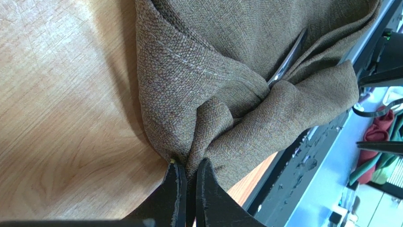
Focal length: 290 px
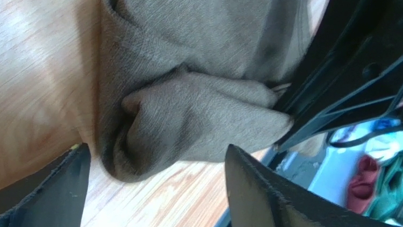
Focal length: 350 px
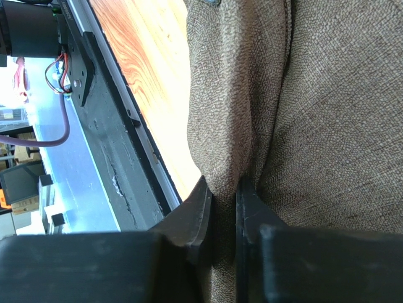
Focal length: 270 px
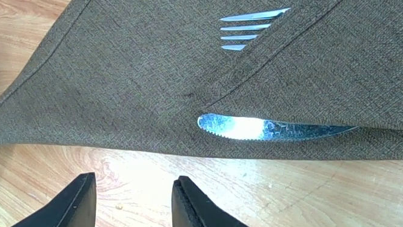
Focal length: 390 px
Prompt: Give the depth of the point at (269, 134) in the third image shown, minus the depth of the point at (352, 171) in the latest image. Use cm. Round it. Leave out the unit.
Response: -8

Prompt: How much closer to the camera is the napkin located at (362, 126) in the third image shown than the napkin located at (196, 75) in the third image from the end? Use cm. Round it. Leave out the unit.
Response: 9

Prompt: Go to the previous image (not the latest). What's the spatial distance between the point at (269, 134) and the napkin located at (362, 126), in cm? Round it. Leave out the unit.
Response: 4

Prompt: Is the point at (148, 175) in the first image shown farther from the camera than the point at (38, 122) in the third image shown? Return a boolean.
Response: False

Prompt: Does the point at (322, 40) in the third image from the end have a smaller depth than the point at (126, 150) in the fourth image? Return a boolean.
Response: True

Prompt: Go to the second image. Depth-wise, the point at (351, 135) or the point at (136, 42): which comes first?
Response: point at (136, 42)

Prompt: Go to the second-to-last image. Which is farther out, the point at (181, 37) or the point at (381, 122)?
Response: point at (181, 37)

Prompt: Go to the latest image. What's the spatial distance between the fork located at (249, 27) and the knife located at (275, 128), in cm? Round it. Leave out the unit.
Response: 6

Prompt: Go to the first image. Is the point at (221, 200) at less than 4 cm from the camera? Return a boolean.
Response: False

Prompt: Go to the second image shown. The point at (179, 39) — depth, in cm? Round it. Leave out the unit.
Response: 18

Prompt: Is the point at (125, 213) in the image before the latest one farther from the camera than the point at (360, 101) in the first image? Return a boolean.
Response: False

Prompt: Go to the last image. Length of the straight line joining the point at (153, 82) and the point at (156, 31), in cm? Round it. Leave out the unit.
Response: 3

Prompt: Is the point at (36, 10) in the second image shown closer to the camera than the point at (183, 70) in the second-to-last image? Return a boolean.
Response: True

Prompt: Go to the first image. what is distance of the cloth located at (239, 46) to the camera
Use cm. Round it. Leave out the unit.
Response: 16

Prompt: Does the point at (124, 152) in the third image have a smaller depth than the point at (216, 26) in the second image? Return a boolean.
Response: False

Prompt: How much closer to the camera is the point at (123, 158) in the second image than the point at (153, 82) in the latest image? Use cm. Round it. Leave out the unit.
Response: 9

